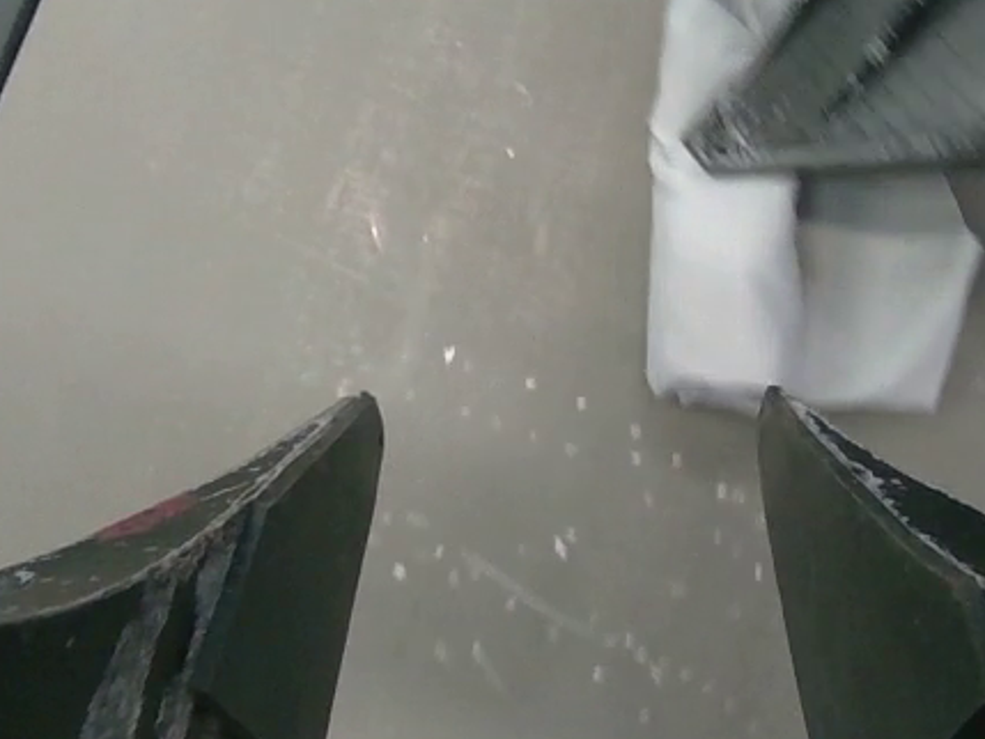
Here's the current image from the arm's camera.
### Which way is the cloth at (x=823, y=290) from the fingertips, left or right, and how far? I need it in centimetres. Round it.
6 cm right.

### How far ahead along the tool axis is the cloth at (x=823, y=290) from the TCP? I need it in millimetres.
About 70 mm.

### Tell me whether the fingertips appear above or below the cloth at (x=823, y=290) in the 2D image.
Below.

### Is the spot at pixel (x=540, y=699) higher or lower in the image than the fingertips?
Lower.

